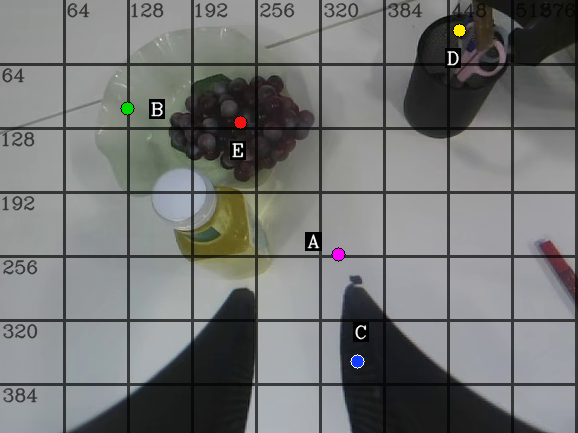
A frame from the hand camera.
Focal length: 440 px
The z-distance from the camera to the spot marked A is 0.473 m.
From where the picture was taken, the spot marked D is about 0.439 m away.
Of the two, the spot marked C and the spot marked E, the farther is the spot marked E.
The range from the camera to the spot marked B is 0.521 m.
